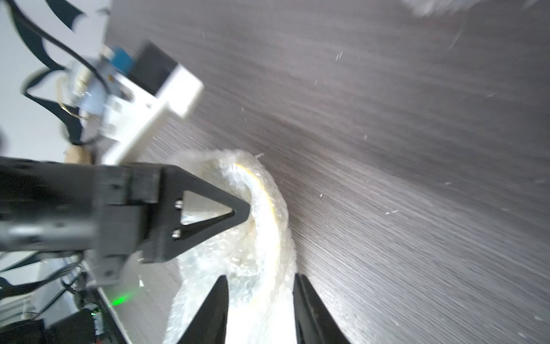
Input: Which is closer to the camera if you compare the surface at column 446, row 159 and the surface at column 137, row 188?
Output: the surface at column 137, row 188
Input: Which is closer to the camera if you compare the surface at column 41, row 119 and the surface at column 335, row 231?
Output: the surface at column 335, row 231
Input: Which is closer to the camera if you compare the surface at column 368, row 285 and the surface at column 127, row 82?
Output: the surface at column 127, row 82
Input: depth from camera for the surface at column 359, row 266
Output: about 17.1 centimetres
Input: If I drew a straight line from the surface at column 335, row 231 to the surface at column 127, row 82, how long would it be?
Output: about 20.1 centimetres
